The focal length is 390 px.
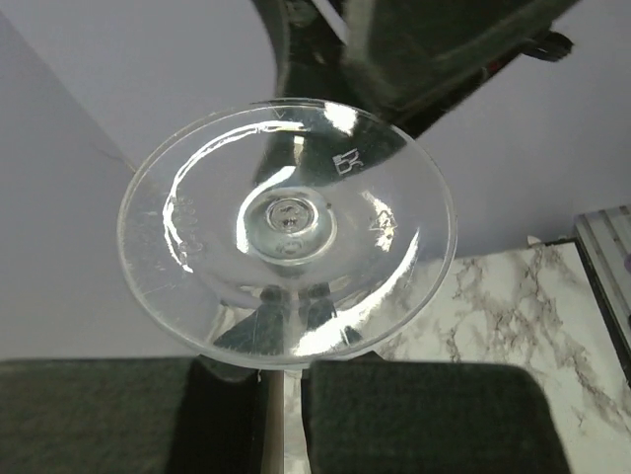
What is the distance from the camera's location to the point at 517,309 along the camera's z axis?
1.959ft

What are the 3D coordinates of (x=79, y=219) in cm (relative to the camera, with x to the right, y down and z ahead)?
(-39.4, -3.6, 63.0)

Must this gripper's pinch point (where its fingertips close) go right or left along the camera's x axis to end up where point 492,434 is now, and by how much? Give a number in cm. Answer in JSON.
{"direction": "right", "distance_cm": 2.0}

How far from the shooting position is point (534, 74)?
0.509 metres

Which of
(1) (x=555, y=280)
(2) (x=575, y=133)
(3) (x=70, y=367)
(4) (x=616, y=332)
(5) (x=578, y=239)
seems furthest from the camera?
(5) (x=578, y=239)

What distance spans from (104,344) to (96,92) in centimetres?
42.1

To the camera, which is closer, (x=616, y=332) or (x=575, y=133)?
(x=616, y=332)

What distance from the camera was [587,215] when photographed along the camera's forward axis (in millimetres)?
665

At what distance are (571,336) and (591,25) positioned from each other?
40.0 centimetres

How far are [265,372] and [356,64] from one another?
0.058 m

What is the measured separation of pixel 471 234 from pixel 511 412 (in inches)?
29.45

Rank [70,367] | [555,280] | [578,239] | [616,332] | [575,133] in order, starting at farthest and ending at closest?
[578,239], [555,280], [575,133], [616,332], [70,367]

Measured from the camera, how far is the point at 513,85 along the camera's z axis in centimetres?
52.4

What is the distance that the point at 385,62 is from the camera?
6.7 centimetres

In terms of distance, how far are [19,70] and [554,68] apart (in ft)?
2.518

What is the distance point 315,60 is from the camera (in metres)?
0.140

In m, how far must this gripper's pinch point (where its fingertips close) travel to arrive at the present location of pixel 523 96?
0.529

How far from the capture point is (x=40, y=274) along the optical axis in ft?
1.843

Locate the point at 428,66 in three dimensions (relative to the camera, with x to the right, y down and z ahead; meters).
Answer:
(0.020, -0.031, 0.069)

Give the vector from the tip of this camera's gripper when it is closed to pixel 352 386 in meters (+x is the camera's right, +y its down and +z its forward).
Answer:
(0.010, -0.007, -0.117)

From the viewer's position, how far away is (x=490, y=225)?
0.707 m

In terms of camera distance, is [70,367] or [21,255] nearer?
[70,367]

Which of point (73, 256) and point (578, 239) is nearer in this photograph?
point (73, 256)

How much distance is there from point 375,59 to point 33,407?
66mm

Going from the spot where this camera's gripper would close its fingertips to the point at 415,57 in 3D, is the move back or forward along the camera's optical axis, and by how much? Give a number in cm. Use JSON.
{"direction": "back", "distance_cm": 8.1}

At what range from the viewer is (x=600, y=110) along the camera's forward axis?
0.530 m

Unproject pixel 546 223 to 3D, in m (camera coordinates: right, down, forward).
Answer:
(0.411, -0.033, 0.691)
